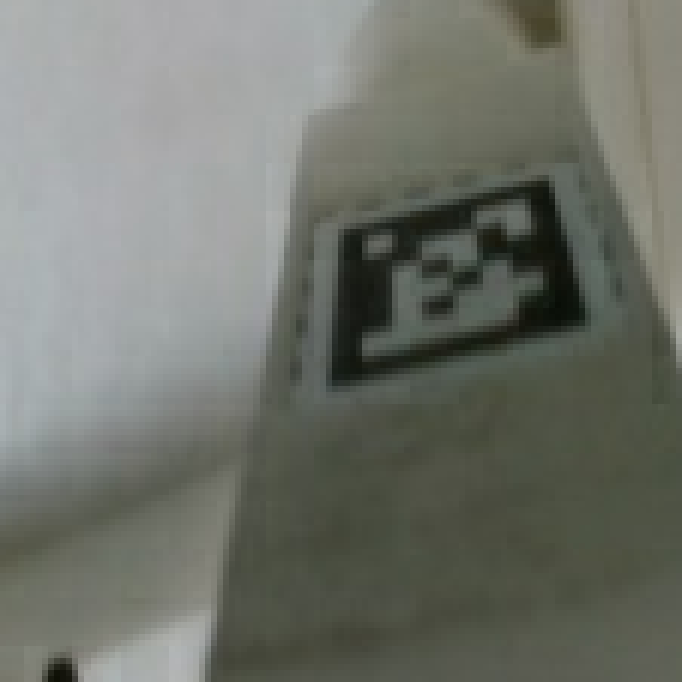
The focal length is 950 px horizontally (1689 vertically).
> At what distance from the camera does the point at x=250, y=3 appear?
5.4 in
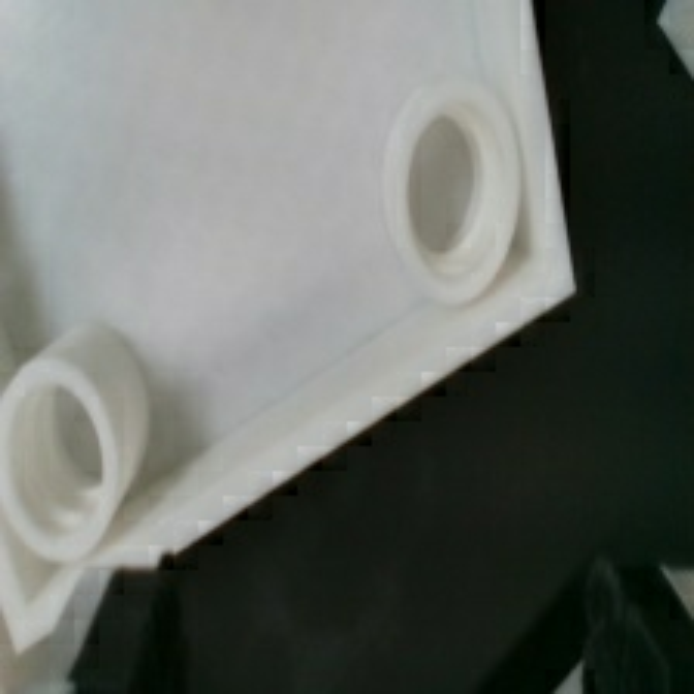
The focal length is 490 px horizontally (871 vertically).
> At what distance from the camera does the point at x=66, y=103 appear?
6.0 in
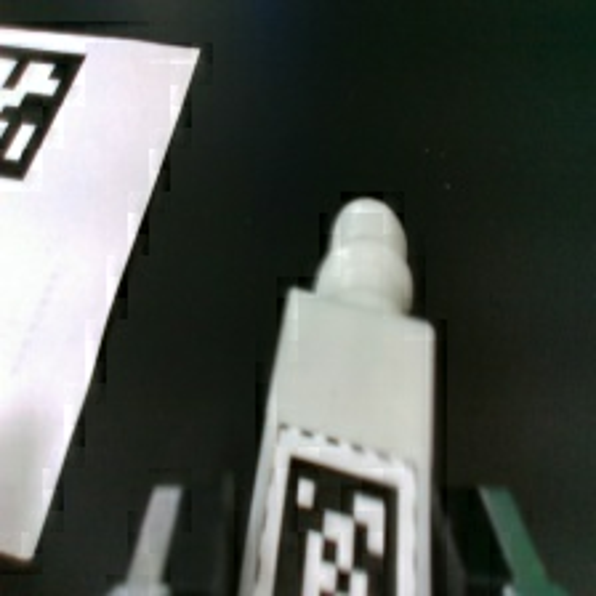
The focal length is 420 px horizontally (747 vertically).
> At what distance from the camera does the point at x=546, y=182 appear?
5.9 in
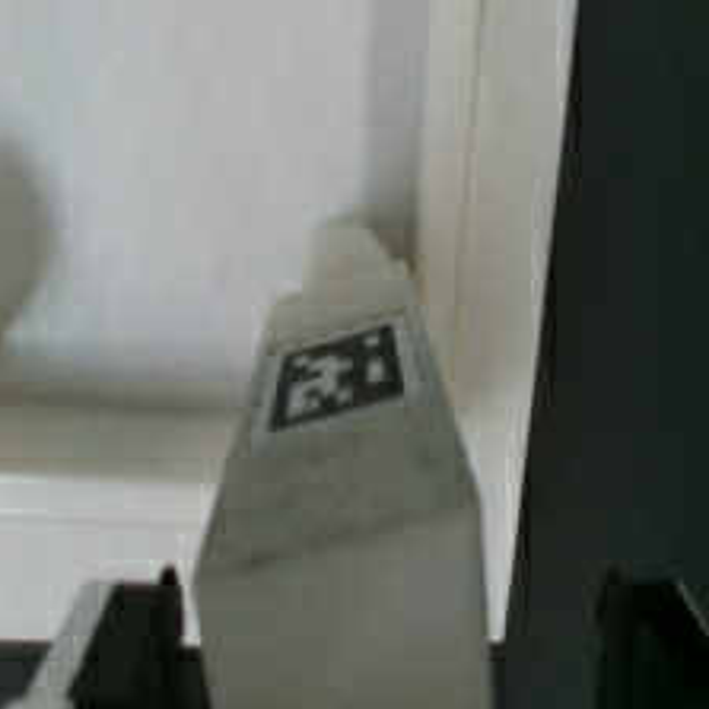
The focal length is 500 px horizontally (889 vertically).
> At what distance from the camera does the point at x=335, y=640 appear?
2.0 in
